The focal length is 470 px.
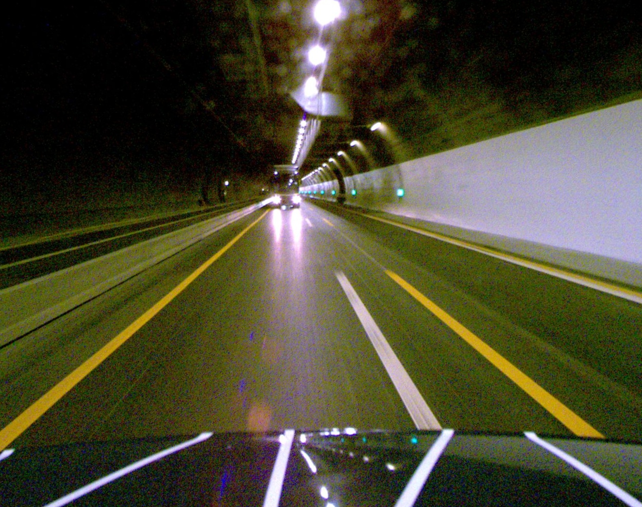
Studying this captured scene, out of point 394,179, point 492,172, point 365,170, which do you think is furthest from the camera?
point 365,170

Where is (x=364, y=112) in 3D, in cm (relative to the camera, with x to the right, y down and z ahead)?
(232, -790, 2562)

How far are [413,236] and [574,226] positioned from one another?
5.12 meters

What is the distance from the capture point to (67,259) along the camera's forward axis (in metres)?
12.2

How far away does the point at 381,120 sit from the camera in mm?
24222

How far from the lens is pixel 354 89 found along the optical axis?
2177cm

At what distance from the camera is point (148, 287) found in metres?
8.27

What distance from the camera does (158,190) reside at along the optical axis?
35.2 meters

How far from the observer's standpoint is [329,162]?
59.3 meters

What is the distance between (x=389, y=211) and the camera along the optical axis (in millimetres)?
29527

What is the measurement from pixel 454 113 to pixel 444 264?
324 inches

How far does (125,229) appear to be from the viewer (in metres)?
21.7

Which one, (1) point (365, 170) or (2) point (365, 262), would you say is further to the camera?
(1) point (365, 170)

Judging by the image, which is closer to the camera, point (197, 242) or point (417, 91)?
point (197, 242)

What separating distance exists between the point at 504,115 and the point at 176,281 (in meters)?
9.91

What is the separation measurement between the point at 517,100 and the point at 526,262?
4.67 metres

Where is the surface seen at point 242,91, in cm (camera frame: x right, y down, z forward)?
(-366, -752, 2078)

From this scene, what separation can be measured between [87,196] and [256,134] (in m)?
30.3

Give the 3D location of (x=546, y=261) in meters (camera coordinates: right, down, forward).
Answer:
(4.34, 0.10, 9.53)

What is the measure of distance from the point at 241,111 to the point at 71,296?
32217 mm

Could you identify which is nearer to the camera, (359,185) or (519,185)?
(519,185)

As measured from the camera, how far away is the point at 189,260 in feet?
37.7

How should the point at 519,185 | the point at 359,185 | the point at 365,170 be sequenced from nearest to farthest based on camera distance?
the point at 519,185 < the point at 365,170 < the point at 359,185
